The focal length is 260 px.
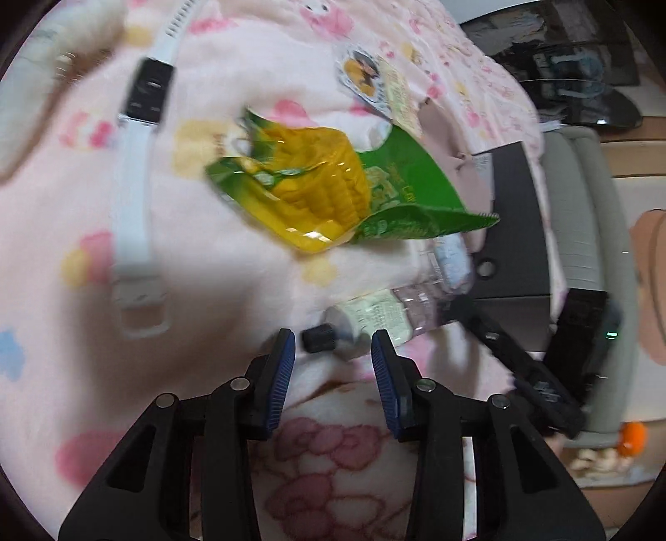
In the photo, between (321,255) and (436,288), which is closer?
(321,255)

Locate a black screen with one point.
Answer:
[149, 91]

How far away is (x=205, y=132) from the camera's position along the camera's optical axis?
9.5 cm

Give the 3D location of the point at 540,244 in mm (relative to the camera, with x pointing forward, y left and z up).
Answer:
(193, -211, 27)

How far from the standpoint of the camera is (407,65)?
0.226 metres

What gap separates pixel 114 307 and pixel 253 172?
0.073 metres

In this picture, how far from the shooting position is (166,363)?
0.078 metres

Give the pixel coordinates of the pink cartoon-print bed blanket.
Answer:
(63,199)

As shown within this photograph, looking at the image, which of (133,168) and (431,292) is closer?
(133,168)

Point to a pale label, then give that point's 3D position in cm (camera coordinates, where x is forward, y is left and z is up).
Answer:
[365, 321], at (12.7, -1.8, -2.5)

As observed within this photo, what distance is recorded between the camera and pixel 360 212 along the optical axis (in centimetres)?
11.5

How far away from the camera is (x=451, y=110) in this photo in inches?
11.37

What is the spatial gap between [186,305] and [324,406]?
0.250 ft

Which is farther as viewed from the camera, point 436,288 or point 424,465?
point 436,288

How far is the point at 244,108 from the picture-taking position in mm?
108

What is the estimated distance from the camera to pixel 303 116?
5.18 inches

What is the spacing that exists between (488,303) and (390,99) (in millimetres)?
222

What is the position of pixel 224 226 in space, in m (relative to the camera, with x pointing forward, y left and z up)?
(0.098, 0.044, 0.019)

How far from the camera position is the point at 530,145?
2.403 ft

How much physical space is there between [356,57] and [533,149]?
1105 mm
